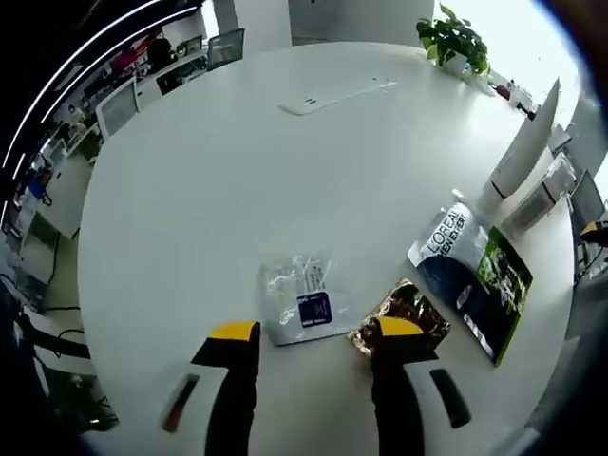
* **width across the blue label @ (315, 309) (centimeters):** 2.2
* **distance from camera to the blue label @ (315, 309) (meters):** 0.132
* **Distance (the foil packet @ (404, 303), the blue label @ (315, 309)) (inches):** 2.6
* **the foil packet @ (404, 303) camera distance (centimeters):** 12.8
